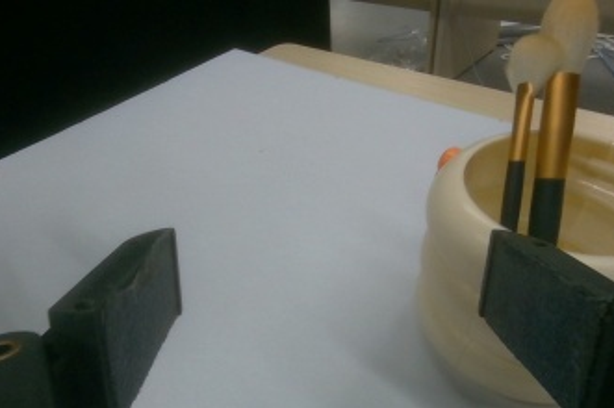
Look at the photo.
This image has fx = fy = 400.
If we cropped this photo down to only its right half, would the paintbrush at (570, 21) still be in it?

Yes

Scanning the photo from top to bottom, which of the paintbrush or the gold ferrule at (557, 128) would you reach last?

The gold ferrule

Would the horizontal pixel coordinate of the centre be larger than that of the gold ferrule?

No

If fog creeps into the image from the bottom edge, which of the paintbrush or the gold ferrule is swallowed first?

The gold ferrule

